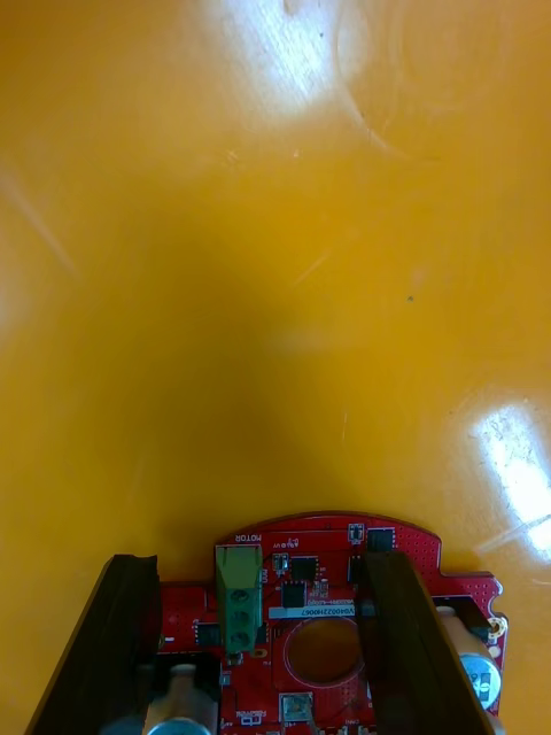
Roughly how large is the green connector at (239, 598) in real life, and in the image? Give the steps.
Physical size ≈ 2.2 cm
Opposite edges: (239, 547), (239, 652)
Size in the image = 652 − 547 = 105 px
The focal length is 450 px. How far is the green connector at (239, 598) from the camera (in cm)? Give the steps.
Distance from the camera = focal length × physical size ÷ size in the image = 450 × 2.2 ÷ 105 = 9.4 cm
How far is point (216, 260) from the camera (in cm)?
8.6
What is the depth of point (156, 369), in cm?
9.2
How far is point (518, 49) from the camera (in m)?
0.077
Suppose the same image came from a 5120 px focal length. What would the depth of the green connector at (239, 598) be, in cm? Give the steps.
Distance from the camera = focal length × physical size ÷ size in the image = 5120 × 2.2 ÷ 105 = 107.3 cm
